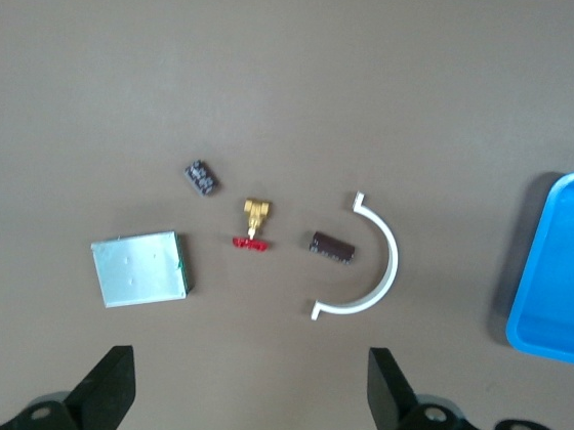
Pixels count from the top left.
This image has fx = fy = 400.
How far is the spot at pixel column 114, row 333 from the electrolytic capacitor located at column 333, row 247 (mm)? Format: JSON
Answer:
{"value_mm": 383}
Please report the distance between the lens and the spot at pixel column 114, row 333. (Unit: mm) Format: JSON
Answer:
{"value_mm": 636}
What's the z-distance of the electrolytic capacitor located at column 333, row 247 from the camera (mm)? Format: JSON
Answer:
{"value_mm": 573}
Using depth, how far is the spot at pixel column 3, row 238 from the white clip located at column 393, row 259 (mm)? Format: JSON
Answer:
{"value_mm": 610}
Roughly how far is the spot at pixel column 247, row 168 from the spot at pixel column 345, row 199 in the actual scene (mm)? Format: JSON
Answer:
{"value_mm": 151}
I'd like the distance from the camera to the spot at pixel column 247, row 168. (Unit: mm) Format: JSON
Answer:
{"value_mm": 586}
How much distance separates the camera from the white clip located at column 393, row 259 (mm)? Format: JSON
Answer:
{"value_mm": 572}
